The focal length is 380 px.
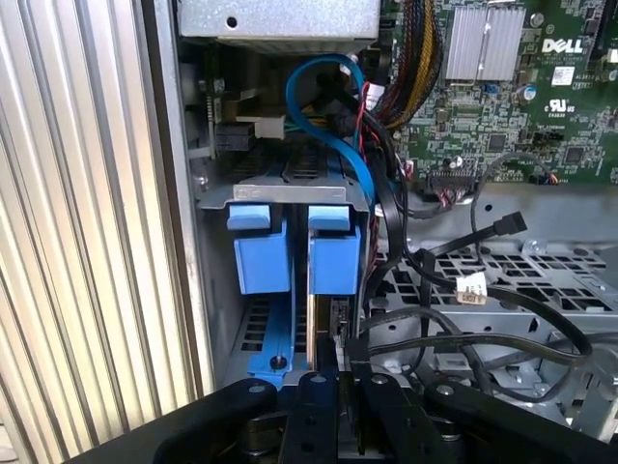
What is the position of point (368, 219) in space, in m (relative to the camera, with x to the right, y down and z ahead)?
(0.024, -0.006, 0.154)

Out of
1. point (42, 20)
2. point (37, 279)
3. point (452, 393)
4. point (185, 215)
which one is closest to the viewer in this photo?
point (452, 393)

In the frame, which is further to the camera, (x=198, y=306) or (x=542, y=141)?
(x=542, y=141)

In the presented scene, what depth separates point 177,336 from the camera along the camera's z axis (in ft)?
1.20

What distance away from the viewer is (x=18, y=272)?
1.123 ft

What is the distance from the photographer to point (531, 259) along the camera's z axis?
303 mm

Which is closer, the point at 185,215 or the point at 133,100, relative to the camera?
the point at 185,215

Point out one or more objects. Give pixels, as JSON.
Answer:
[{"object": "blue cable", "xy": [335, 142]}]

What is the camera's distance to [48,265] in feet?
1.11

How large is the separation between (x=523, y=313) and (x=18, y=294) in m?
0.42

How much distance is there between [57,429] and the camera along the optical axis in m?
0.42

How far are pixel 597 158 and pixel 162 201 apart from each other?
33.4cm

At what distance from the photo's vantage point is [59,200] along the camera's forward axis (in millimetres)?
314

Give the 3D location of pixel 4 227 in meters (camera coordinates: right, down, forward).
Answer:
(-0.264, -0.007, 0.326)

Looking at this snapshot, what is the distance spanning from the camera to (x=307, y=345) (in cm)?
18.7

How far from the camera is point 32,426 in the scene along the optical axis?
1.360 feet

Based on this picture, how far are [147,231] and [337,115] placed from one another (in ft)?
0.67

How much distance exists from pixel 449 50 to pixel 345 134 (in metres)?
0.10
